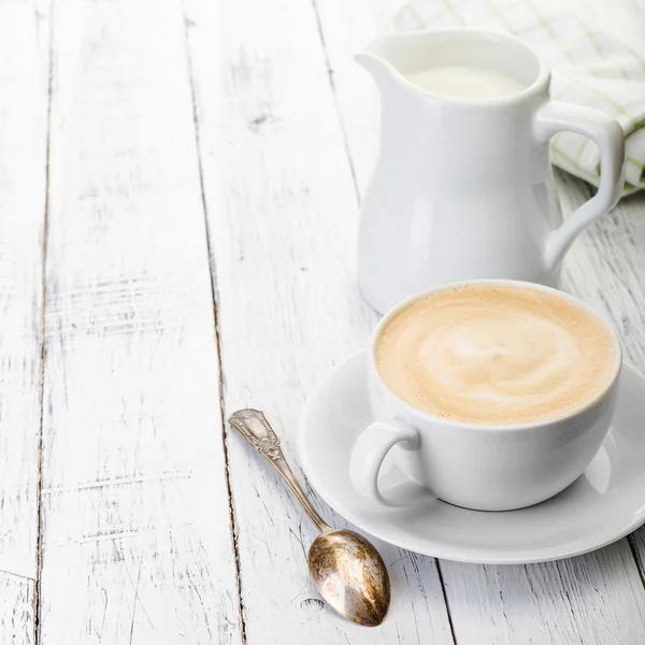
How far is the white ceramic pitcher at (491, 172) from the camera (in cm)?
91.1
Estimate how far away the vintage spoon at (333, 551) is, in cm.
82.0
